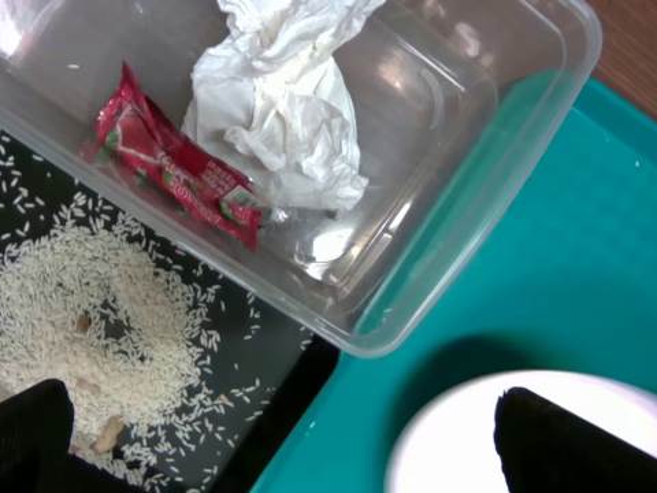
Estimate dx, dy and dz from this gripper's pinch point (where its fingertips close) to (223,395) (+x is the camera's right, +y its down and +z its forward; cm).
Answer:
(-6.1, 6.7, 20.1)

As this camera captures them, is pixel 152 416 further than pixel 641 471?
Yes

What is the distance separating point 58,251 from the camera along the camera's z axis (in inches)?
10.60

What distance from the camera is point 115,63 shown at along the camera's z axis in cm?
26.2

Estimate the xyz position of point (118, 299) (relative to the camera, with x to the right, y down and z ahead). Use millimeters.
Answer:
(-137, 34, 278)

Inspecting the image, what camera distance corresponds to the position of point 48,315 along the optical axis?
27.1 centimetres

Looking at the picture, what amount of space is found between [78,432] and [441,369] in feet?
0.82

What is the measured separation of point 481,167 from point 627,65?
15.9 cm

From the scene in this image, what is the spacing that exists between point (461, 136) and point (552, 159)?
67 mm

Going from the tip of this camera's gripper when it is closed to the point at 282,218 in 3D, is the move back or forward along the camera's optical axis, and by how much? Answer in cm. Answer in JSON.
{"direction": "forward", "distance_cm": 17.0}

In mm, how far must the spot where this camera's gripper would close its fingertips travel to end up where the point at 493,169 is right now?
170

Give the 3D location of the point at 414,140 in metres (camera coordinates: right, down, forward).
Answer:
(0.055, -0.069, 0.298)

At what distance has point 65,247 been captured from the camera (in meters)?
0.27

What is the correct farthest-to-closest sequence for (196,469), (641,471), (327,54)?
(196,469) → (327,54) → (641,471)

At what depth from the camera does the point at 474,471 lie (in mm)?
326

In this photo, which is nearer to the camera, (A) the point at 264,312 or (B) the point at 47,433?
(B) the point at 47,433

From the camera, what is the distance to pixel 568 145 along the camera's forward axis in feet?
1.03

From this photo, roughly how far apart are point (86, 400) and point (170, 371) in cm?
5.8

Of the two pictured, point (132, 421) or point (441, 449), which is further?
point (441, 449)

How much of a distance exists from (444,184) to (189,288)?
0.18 meters

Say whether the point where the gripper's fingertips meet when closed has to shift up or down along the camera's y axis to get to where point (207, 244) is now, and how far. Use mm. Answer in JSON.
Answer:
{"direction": "up", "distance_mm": 35}

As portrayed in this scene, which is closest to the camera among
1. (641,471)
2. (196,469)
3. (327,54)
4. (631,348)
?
(641,471)

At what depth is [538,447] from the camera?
8.4 cm

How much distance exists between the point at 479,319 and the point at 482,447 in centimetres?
9.2

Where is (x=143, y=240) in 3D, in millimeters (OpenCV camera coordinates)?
(-120, -4, 278)

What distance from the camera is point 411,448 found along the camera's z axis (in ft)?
1.02

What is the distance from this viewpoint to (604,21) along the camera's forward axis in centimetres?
31.8
